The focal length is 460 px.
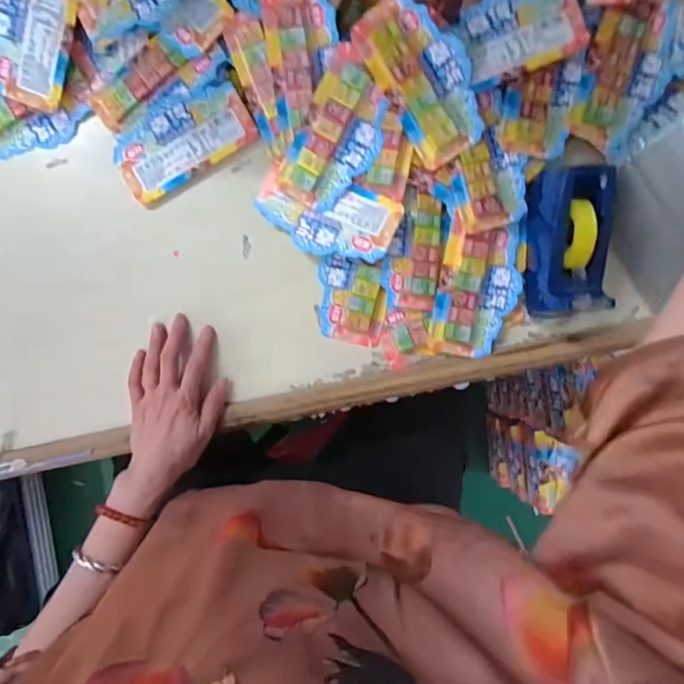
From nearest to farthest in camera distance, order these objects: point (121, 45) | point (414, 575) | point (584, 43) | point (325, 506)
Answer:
1. point (414, 575)
2. point (325, 506)
3. point (584, 43)
4. point (121, 45)

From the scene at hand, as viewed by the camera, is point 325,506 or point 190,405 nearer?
point 325,506

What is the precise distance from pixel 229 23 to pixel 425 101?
21.0 cm

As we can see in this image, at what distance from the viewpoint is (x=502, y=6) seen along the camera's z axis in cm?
43.7

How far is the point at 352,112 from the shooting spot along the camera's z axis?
1.467 feet

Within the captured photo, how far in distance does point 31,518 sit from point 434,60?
4.073ft

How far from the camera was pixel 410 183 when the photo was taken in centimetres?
47.9

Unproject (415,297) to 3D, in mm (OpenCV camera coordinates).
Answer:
(75, -46, 482)

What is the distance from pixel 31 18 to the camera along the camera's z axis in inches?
17.65

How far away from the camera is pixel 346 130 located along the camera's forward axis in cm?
45.1

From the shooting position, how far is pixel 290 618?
0.252 m

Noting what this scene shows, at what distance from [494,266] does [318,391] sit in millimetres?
220

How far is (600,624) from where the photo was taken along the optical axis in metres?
0.209

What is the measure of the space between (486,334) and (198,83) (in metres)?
0.390

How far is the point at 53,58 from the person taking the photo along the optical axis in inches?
18.29

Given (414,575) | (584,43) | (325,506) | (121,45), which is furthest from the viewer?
(121,45)

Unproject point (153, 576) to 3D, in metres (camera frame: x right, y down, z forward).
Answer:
(-0.119, 0.148, 0.291)

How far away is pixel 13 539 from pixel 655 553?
132.4 cm

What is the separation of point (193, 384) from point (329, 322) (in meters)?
0.155

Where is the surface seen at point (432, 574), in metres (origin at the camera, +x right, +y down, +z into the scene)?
(0.061, 0.155, 0.310)

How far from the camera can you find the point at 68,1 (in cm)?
44.4

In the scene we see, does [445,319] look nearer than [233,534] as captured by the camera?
No
